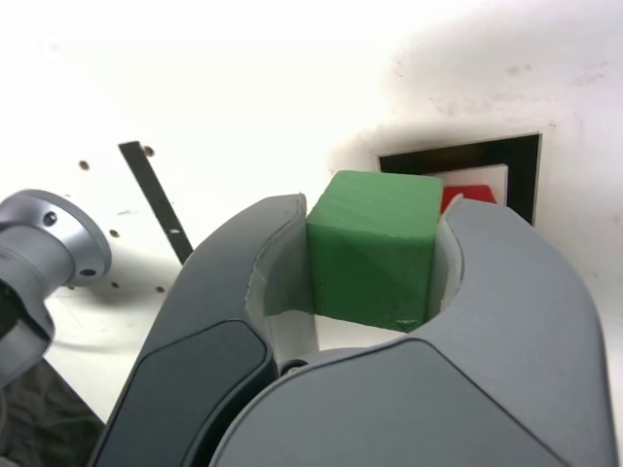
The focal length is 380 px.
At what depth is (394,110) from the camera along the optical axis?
234mm

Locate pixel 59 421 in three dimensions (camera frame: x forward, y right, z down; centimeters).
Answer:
(61.6, -40.7, 30.7)

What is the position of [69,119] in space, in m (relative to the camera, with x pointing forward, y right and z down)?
(0.282, -0.179, -0.086)

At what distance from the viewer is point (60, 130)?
0.289m

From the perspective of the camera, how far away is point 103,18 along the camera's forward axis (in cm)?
23.6

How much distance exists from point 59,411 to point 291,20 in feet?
2.304

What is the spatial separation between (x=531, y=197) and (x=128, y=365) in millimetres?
469

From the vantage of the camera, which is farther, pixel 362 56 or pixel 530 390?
pixel 362 56

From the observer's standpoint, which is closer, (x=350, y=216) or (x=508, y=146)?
(x=350, y=216)

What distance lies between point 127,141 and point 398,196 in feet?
0.779

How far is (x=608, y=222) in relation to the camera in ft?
0.813

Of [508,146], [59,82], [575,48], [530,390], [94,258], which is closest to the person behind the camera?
[530,390]

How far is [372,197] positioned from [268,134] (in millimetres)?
154

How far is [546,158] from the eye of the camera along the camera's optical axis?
0.233 meters

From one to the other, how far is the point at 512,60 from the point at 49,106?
1.029ft

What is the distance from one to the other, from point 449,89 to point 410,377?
8.16 inches

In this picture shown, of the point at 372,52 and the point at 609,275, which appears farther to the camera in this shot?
the point at 609,275

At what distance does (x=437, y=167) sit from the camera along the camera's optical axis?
9.85 inches

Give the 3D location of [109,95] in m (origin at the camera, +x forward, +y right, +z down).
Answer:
(0.265, -0.140, -0.097)

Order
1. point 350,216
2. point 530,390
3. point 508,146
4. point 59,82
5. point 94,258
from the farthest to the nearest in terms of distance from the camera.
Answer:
point 94,258, point 59,82, point 508,146, point 350,216, point 530,390

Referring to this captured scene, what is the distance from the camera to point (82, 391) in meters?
0.536

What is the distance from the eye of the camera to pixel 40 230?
1.060 ft

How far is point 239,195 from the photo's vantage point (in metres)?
0.292
